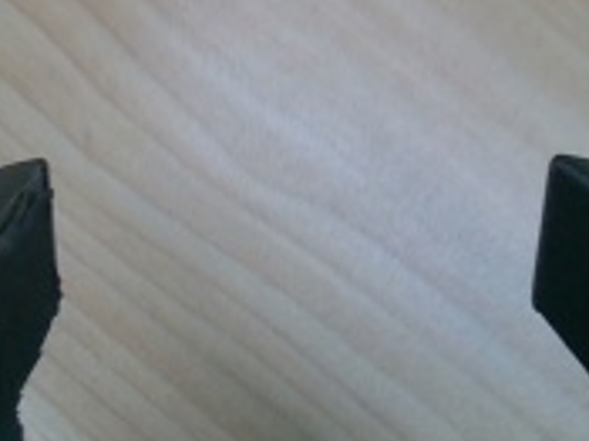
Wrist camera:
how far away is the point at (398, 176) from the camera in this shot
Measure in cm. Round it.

Measured from the camera, the point at (398, 176) is 18 cm away.

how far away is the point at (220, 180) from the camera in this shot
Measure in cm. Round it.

Measured from the camera, the point at (220, 180) is 17 cm away.

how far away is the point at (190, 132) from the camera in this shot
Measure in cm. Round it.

Measured from the camera, the point at (190, 132) is 17 cm away.

